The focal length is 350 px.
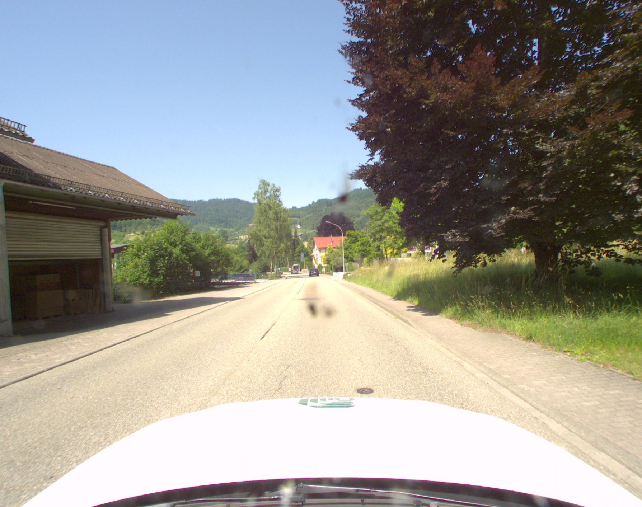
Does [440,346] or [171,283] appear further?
[171,283]

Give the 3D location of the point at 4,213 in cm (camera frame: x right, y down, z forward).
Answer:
(-889, -109, 984)

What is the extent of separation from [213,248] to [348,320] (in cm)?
2592

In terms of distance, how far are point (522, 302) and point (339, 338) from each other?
4349mm

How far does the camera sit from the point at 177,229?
29478mm

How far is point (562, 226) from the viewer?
7260 mm

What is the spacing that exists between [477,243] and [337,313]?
503 centimetres

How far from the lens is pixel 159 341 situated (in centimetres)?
813

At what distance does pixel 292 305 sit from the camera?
1408 centimetres

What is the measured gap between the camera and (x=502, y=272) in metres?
12.9

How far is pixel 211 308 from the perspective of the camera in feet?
50.0

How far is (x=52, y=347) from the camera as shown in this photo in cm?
765

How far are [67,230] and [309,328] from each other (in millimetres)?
14129

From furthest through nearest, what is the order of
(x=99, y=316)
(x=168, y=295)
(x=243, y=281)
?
1. (x=243, y=281)
2. (x=168, y=295)
3. (x=99, y=316)

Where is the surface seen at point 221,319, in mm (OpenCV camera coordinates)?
(-3196, 2125, 11209)

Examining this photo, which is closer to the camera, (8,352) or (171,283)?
(8,352)

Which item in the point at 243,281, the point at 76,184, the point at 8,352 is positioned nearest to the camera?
the point at 8,352

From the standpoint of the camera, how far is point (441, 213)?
827cm

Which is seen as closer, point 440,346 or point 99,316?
point 440,346

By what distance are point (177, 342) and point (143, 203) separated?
9.03 metres

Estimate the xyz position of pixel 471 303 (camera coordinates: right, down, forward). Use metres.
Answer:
(3.70, 1.20, 8.47)

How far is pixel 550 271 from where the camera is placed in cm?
960

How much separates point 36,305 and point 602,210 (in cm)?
2122
